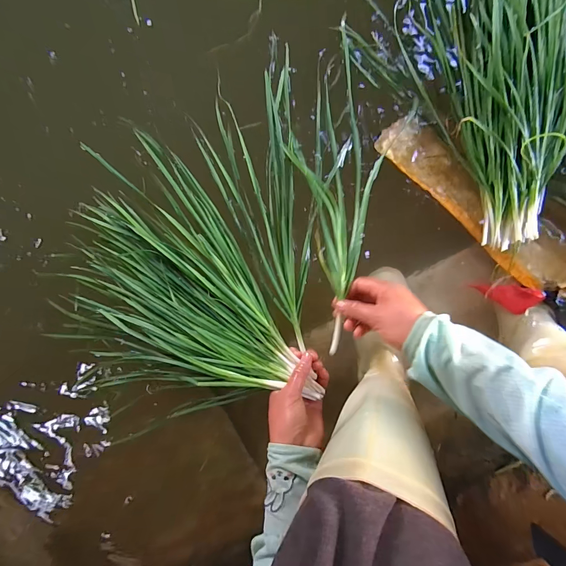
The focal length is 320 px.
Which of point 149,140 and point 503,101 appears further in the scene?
point 149,140

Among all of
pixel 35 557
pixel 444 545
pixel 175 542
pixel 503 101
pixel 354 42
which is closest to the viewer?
pixel 444 545

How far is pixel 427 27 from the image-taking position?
39.9cm

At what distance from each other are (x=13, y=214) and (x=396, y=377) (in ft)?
2.057

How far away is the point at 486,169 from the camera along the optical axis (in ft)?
1.317

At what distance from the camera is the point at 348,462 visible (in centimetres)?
26.0

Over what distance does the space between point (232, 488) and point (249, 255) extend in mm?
422

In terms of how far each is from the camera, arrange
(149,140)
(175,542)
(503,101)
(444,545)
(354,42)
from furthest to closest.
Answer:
1. (175,542)
2. (149,140)
3. (354,42)
4. (503,101)
5. (444,545)

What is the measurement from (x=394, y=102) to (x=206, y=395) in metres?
0.496

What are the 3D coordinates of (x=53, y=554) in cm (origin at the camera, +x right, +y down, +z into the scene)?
(-47.7, 56.6, 66.9)

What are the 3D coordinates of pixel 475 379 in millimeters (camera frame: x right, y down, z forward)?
(175, 88, 293)

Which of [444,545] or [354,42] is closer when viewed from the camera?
[444,545]

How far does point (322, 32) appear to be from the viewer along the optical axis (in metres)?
0.418

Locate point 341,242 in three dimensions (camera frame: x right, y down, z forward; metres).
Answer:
(0.074, -0.052, 0.407)

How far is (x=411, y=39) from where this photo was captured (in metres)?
0.405

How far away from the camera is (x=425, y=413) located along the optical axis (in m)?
0.509

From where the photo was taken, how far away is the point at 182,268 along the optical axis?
465 mm

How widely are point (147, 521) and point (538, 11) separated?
96.9 centimetres

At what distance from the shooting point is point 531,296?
419mm

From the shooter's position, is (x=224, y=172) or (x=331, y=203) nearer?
(x=331, y=203)

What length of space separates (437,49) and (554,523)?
63.7cm

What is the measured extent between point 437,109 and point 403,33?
102mm

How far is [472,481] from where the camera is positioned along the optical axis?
1.508 ft
